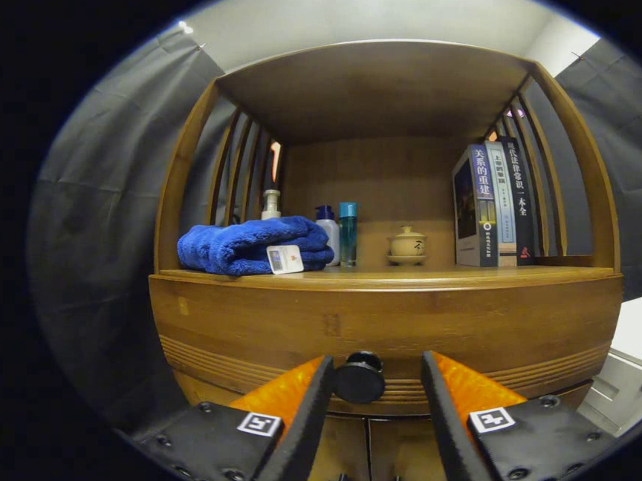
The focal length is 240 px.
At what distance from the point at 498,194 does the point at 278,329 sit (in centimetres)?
37.4

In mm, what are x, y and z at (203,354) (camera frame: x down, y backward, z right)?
(136, -220, -140)

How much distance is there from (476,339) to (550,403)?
0.12m

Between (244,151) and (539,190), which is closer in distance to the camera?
(539,190)

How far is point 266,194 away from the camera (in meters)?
0.53

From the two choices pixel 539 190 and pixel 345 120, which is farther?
pixel 345 120

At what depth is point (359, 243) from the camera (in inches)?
21.84

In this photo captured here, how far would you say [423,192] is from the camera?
0.52m

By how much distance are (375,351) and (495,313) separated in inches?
4.00

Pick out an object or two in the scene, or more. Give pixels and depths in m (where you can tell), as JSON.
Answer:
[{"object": "small lidded ceramic pot", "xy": [406, 246], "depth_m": 0.437}, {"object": "desk", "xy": [417, 278], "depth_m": 0.176}, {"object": "folded blue towel", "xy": [246, 247], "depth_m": 0.238}, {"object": "drawer", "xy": [387, 324], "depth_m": 0.169}, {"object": "white bottle", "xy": [328, 231]}, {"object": "pump bottle", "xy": [271, 204], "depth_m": 0.526}]

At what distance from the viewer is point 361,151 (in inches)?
22.64

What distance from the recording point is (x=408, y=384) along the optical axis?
15.2 cm

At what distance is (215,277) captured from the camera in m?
0.23

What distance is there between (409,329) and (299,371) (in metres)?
0.09

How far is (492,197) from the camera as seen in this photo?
0.31 m

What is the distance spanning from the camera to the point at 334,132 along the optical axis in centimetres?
56.0

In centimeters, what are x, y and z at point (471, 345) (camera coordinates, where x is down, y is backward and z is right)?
(9.4, -14.5, 11.3)

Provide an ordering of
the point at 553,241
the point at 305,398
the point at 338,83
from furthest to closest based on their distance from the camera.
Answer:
the point at 338,83, the point at 553,241, the point at 305,398
